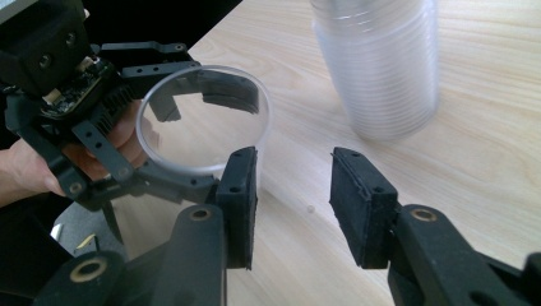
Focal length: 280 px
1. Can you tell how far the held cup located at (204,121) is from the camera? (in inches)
Maybe 13.5 in.
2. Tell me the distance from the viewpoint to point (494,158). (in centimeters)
Roughly 17.1 cm.
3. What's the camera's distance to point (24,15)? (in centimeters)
13.0 cm or so.
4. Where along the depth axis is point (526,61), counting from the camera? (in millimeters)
It's roughly 198 mm from the lens.
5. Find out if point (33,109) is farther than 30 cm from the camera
Nope.
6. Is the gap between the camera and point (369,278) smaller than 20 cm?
Yep.
